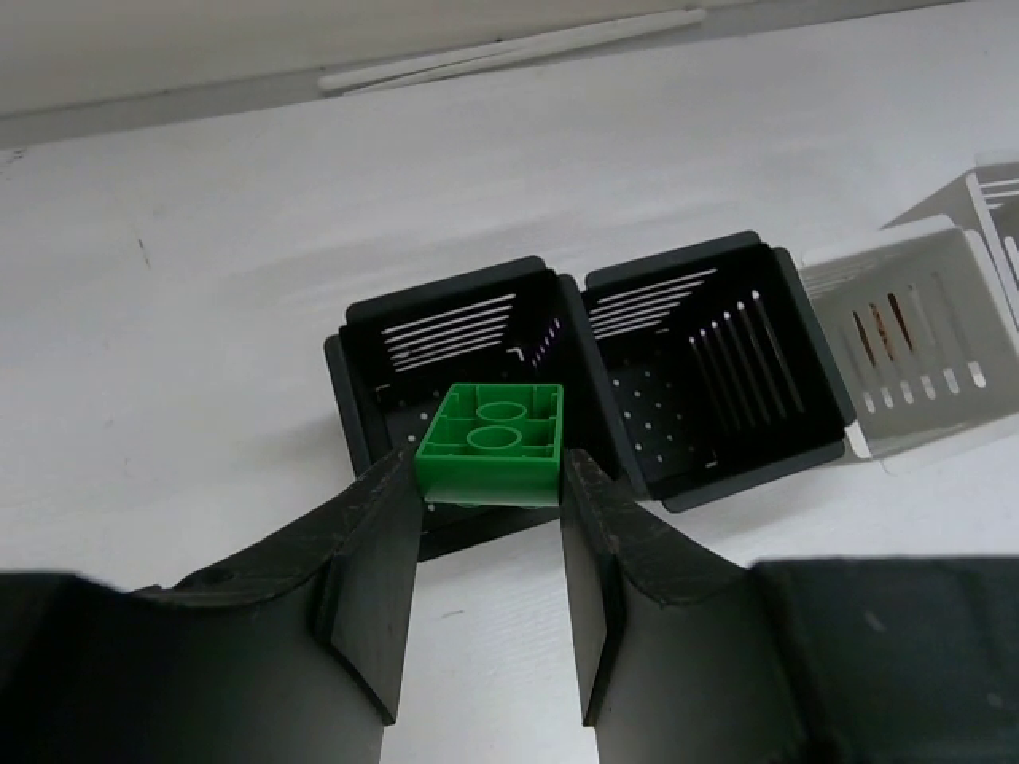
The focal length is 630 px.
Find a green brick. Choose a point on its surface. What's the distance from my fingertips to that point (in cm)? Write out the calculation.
Where the fingertips would meet: pixel (489, 458), depth ~ 14.9 cm
Green brick: pixel (489, 449), depth ~ 14.1 cm
Forward = object depth - fingertip depth = 14.1 - 14.9 = -0.8 cm
Right of the fingertips ~ 0.0 cm
Down from the fingertips ~ -0.3 cm
Total distance = sqrt(forward**2 + right**2 + down**2) = sqrt((-0.8)**2 + 0.0**2 + (-0.3)**2) = 0.9 cm
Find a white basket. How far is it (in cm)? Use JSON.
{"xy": [908, 298], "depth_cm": 27.2}
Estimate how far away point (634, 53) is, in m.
0.364
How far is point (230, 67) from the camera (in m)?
0.332
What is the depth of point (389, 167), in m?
0.329
